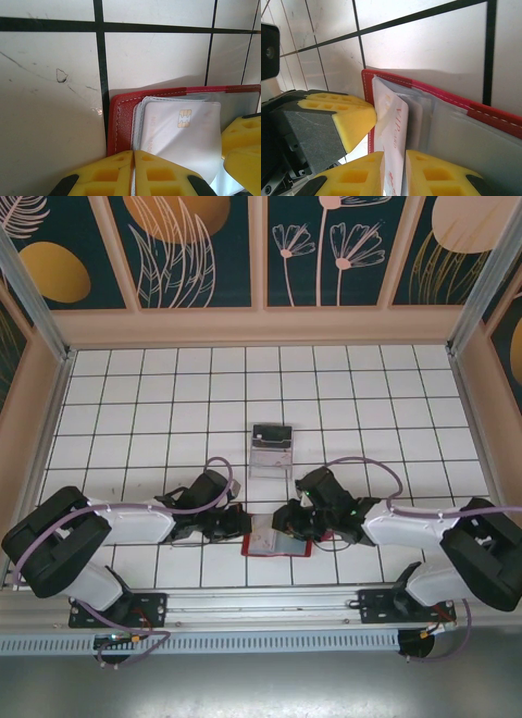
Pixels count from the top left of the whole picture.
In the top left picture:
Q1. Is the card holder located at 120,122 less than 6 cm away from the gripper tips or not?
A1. Yes.

